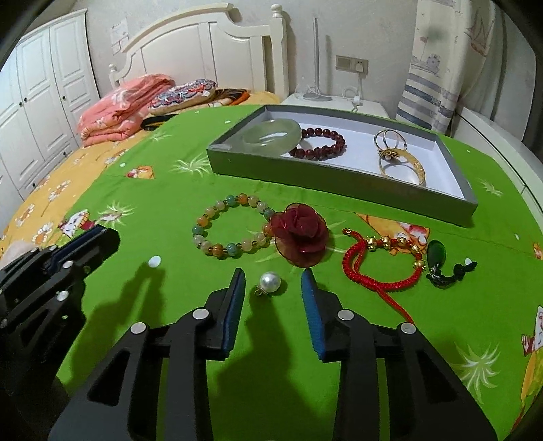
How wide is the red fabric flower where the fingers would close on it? 0.038 m
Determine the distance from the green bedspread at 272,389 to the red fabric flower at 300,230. 0.103 m
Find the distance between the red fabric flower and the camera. 0.138 m
